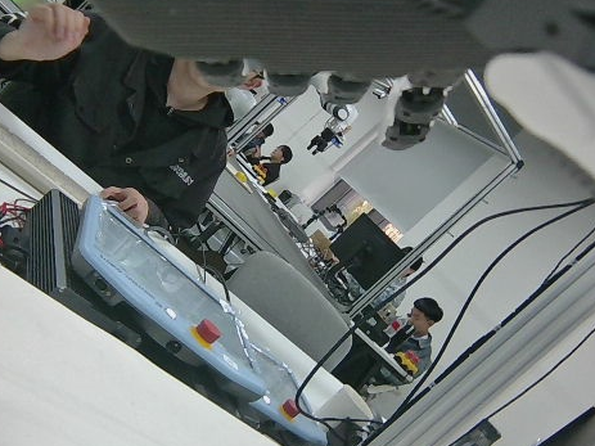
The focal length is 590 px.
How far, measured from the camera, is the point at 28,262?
2.188ft

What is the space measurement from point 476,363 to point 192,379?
1.088 feet

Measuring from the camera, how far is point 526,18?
7.6 cm

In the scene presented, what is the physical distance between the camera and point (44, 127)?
4.043 feet

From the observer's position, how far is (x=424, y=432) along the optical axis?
72.1 cm

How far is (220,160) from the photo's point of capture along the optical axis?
1389 millimetres

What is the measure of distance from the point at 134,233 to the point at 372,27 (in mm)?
724

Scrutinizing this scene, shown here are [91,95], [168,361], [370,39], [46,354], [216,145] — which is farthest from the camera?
[216,145]

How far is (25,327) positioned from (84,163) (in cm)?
85.9

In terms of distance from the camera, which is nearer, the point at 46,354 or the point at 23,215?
the point at 46,354

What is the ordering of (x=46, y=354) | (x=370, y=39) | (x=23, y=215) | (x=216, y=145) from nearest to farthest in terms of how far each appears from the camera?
(x=370, y=39) → (x=46, y=354) → (x=23, y=215) → (x=216, y=145)

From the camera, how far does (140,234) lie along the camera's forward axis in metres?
0.787

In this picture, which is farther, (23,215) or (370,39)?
(23,215)

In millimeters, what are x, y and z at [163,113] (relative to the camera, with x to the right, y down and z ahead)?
(-287, -234, 1268)

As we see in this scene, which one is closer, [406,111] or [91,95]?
[406,111]

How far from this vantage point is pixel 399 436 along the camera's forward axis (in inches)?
29.00

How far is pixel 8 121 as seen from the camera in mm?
1049

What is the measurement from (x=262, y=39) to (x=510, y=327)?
2.194 feet

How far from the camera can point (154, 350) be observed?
25.07 inches

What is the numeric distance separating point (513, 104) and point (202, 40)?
0.049 meters

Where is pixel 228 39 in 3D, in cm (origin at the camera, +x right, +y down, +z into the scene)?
(-1.1, -2.9, 9.2)

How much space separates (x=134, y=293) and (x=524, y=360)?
0.439m

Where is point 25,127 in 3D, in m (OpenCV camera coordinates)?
(-0.506, -0.177, 1.096)
